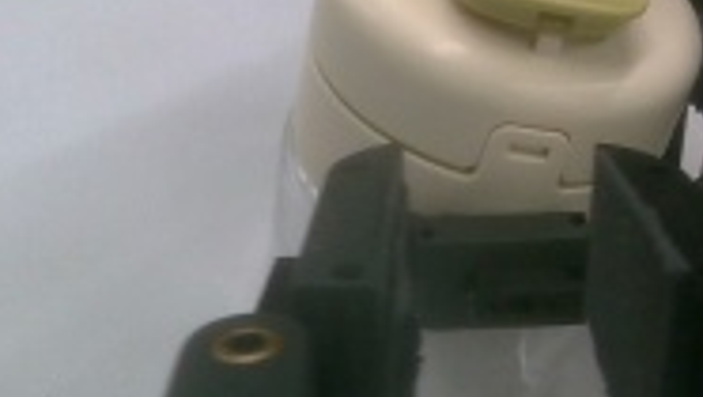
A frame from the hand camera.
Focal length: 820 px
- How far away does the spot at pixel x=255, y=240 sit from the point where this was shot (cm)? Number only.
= 25.2
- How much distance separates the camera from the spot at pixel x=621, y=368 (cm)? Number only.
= 8.9
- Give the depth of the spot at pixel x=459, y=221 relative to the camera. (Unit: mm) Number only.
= 137
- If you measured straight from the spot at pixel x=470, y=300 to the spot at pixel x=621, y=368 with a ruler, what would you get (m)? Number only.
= 0.045
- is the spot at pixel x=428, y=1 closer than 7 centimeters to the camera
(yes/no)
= No
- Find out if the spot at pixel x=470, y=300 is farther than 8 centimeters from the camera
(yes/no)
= Yes
